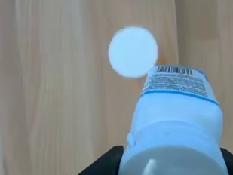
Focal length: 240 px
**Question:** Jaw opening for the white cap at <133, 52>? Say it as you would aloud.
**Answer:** Five centimetres

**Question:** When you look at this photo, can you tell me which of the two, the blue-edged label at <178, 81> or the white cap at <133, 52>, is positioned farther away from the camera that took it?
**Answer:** The white cap

